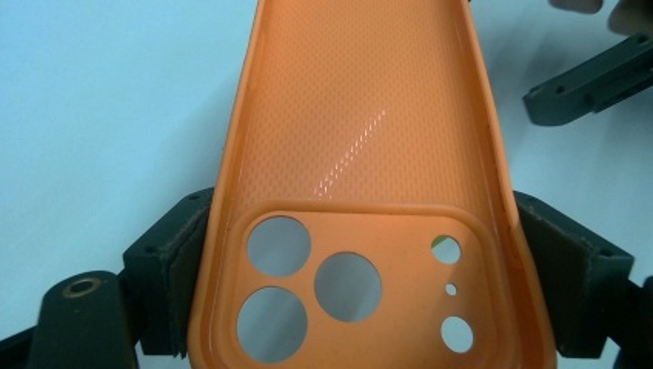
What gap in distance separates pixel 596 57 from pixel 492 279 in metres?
0.098

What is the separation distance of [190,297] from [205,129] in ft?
0.444

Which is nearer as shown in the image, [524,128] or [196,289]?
[196,289]

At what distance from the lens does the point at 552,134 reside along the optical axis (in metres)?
0.201

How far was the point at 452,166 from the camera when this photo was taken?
0.092m

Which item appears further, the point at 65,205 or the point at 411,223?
the point at 65,205

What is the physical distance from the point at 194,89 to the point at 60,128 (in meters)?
0.075

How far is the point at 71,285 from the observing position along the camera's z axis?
0.061m

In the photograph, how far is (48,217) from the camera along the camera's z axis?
16.2 cm

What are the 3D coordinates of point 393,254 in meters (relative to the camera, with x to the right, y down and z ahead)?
(0.016, 0.017, 0.080)

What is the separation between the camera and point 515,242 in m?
0.076

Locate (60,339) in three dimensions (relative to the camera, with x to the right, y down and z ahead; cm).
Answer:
(-3.9, 2.3, 4.9)

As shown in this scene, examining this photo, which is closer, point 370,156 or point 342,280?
point 370,156

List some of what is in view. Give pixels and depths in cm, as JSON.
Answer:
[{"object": "orange phone case", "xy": [362, 168], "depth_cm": 9.2}]

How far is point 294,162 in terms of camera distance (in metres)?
0.092

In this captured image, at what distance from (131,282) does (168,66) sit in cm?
18.1

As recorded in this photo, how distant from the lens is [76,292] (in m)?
0.059

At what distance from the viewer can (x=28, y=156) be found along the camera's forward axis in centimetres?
17.5
